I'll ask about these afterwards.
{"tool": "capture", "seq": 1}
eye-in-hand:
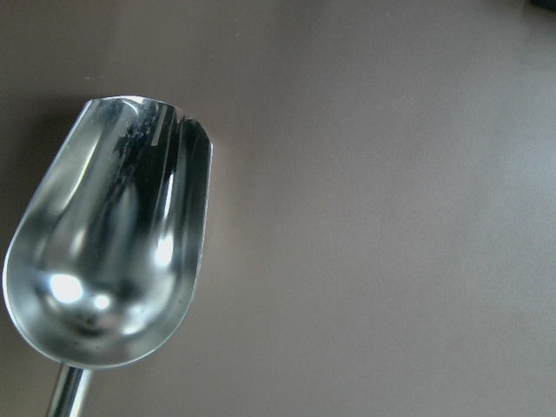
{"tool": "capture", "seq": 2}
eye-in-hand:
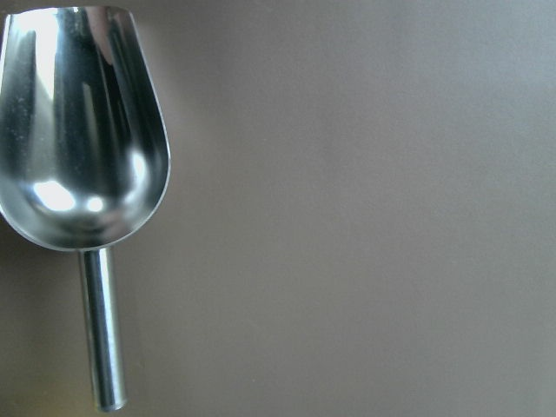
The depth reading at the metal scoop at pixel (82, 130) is 239 millimetres.
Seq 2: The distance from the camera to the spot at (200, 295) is 291 millimetres.
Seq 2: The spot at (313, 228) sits 295 millimetres from the camera.
